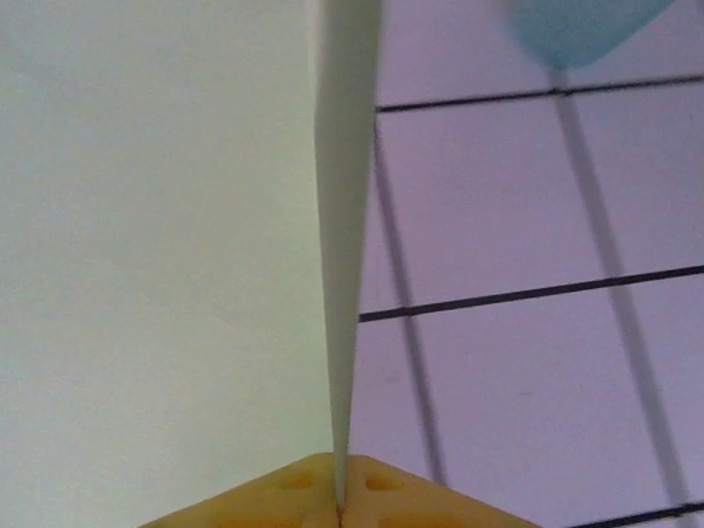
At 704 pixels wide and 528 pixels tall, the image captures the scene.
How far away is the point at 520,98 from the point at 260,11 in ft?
0.45

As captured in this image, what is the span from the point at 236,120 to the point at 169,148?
1.34 inches

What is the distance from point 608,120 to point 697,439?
0.511 ft

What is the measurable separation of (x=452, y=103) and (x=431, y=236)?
7.2cm

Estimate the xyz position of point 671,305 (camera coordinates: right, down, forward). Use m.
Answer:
(0.147, 0.019, 0.253)

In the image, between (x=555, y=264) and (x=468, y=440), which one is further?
(x=555, y=264)

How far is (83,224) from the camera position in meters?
0.24

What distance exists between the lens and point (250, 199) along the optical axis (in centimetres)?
24.5

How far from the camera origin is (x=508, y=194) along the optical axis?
0.856 feet

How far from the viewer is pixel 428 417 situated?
0.747 feet

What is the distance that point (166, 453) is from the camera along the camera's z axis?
21.2cm

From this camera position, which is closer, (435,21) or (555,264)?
(555,264)

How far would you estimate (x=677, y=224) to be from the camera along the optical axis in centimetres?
26.6

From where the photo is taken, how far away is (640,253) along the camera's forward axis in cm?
25.9

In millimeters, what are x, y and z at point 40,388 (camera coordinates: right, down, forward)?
(-128, 51, 215)

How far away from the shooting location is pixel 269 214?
0.799ft

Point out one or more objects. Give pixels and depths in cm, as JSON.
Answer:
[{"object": "light green paper plane", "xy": [100, 294], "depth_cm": 22.8}]
